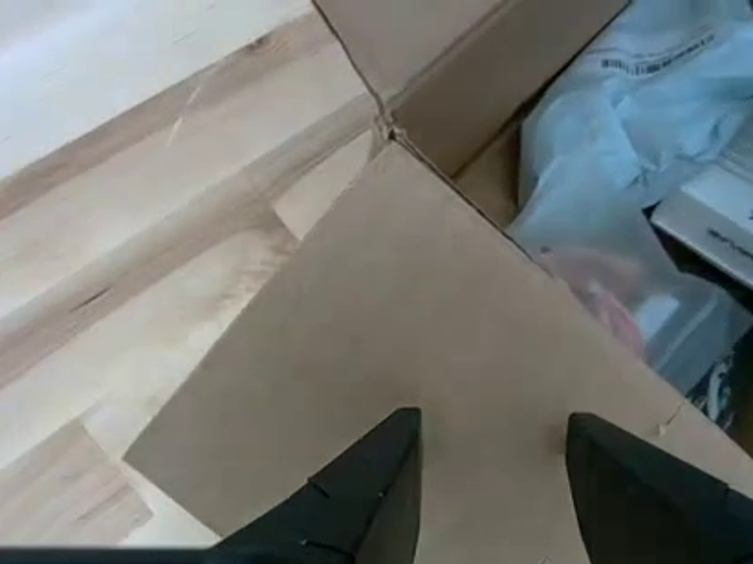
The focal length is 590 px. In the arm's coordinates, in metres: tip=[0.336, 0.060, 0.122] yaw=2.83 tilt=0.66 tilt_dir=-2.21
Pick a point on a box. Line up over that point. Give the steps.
Box: pixel (305, 381)
Going straight down, the gripper lands at: (458, 445)
Error right in the image: about -0.031 m
Error up in the image: about 0.013 m
Image right, in the arm's axes = (cos(yaw), sin(yaw)) = (cos(2.83), sin(2.83)) = (-0.952, 0.307)
Image up, in the arm's axes = (-sin(yaw), cos(yaw)) = (-0.307, -0.952)
Move = error right * image right + error up * image up = -0.031 * (-0.952, 0.307) + 0.013 * (-0.307, -0.952) = (0.026, -0.022) m
Goal = tip + move = (0.336, 0.060) + (0.026, -0.022) = (0.362, 0.038) m
Distance to move = sqrt(0.026^2 + (-0.022)^2) = 0.034 m
Lined up already (within 0.02 m)? 0.034 >= 0.02, so no
